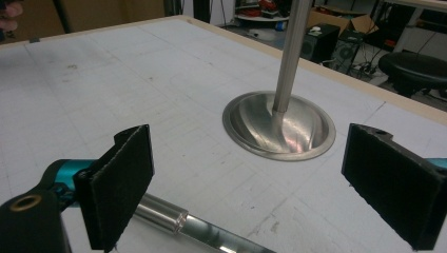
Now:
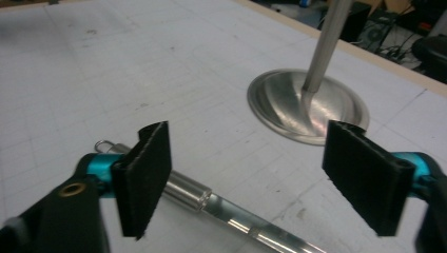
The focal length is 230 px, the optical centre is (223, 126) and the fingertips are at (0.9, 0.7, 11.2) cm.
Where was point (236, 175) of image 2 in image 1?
[213, 195]
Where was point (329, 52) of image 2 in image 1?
[292, 71]
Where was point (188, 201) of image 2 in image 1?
[165, 224]
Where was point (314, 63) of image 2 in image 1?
[280, 84]
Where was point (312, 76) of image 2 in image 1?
[280, 96]
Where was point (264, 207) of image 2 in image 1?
[239, 224]
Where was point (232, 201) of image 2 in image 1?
[209, 221]
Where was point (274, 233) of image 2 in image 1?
[249, 248]
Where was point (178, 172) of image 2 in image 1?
[156, 197]
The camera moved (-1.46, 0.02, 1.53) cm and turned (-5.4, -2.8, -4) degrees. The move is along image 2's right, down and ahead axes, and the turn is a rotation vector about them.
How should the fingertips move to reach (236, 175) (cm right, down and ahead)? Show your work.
In image 1: (213, 195)
Lens distortion: small
With the camera's turn undone = (213, 195) rotated by (5.4, 2.8, 4) degrees = (220, 171)
Parallax in x = 220 - 236 = -16 px
Pixels from centre = 220 - 223 = -3 px
Depth = (focal length * move right - pixels from centre * move ahead) / parallax = (230 * (-1.46) - (-3) * 1.53) / (-16) = (-335.8 - (-4.59)) / (-16) = -331.21 / (-16) = 20.7 cm
Right of the camera = (x - centre x) * depth / focal length = (236 - 223) * 20.7 / 230 = 1.2 cm
Down from the camera = (y - centre y) * depth / focal length = (175 - 126) * 20.7 / 230 = 4.4 cm
From the fingertips = (right, down, depth) - fingertips = (1.2, 4.4, 20.7) - (0.9, 0.7, 11.2) = (0.3, 3.7, 9.5) cm
Between the fingers? no
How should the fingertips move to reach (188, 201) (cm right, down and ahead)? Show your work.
In image 1: (165, 224)
Lens distortion: small
With the camera's turn undone = (165, 224) rotated by (5.4, 2.8, 4) degrees = (173, 195)
Parallax in x = 173 - 188 = -15 px
Pixels from centre = 173 - 223 = -50 px
Depth = (focal length * move right - pixels from centre * move ahead) / parallax = (230 * (-1.46) - (-50) * 1.53) / (-15) = (-335.8 - (-76.5)) / (-15) = -259.3 / (-15) = 17.3 cm
Right of the camera = (x - centre x) * depth / focal length = (188 - 223) * 17.3 / 230 = -2.6 cm
Down from the camera = (y - centre y) * depth / focal length = (201 - 126) * 17.3 / 230 = 5.6 cm
From the fingertips = (right, down, depth) - fingertips = (-2.6, 5.6, 17.3) - (0.9, 0.7, 11.2) = (-3.5, 4.9, 6.1) cm
Between the fingers? no
